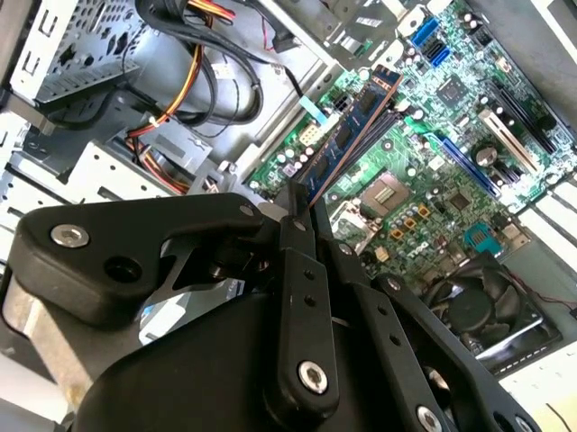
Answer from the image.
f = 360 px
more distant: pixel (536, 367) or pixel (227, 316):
pixel (536, 367)
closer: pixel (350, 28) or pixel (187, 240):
pixel (187, 240)
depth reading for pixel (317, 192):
0.148 metres
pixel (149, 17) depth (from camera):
0.239 metres
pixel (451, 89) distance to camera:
0.317 metres
